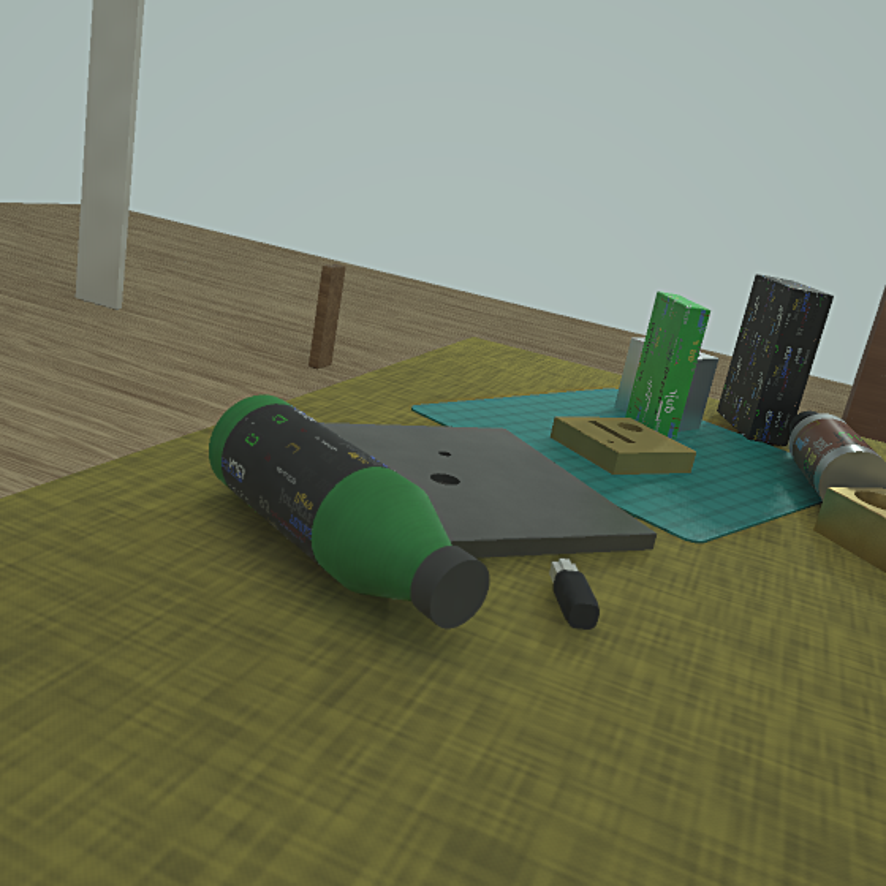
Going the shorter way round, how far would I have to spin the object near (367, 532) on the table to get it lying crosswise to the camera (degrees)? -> 51
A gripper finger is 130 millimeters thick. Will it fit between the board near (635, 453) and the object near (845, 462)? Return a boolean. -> False
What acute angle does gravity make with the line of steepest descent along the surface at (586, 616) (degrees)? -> 0
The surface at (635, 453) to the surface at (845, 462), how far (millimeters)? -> 141
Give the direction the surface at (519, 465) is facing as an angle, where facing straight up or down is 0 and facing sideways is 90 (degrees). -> 0
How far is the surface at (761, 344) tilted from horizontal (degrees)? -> 90
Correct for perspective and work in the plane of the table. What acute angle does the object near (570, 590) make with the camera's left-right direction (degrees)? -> 85
